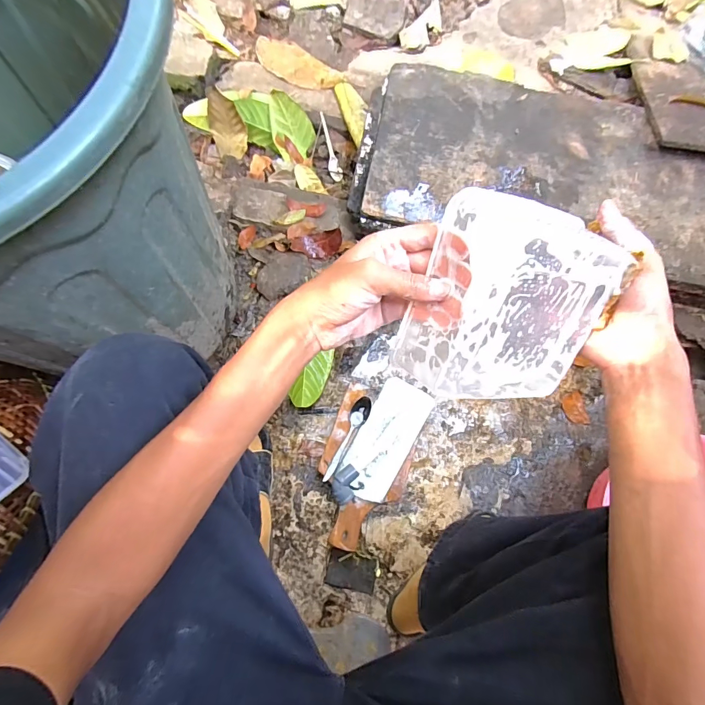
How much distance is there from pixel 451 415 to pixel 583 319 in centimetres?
49.0

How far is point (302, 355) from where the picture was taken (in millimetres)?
302

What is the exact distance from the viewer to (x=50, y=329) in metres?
0.43

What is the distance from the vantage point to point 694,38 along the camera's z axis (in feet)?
3.50

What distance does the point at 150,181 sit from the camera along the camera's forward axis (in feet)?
1.32

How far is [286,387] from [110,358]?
0.452 feet

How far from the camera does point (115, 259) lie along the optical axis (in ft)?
1.33

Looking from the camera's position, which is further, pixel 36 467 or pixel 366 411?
pixel 366 411

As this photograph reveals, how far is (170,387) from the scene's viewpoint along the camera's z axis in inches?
12.18

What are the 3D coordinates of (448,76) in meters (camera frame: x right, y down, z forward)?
(0.235, -0.667, 0.986)

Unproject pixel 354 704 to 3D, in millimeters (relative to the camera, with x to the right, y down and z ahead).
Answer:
(2, 326, 343)

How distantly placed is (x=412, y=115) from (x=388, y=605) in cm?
103.8

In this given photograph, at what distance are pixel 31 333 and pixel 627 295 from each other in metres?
0.58

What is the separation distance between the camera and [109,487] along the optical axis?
10.18 inches

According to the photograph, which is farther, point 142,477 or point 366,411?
point 366,411

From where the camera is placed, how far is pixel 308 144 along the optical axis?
1049mm

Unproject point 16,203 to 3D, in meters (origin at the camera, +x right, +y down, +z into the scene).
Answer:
(-0.216, -0.095, 0.260)

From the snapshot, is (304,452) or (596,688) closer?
(596,688)

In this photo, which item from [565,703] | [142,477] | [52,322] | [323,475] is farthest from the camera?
[323,475]

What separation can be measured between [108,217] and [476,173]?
2.530ft

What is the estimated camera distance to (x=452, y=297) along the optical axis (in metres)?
0.28

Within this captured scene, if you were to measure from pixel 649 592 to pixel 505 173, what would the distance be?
85.9 centimetres

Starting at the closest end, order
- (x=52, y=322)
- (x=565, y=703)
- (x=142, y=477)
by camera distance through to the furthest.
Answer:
(x=142, y=477), (x=565, y=703), (x=52, y=322)
